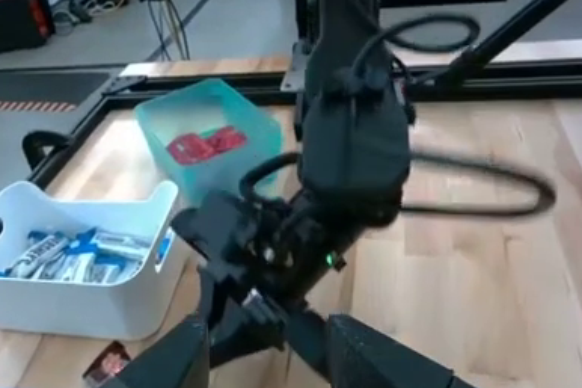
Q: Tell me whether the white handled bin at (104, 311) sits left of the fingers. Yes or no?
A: yes
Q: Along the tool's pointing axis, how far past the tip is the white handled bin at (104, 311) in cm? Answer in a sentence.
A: Looking down the gripper's axis, the fingertips are behind the white handled bin at (104, 311) by 26.2 cm.
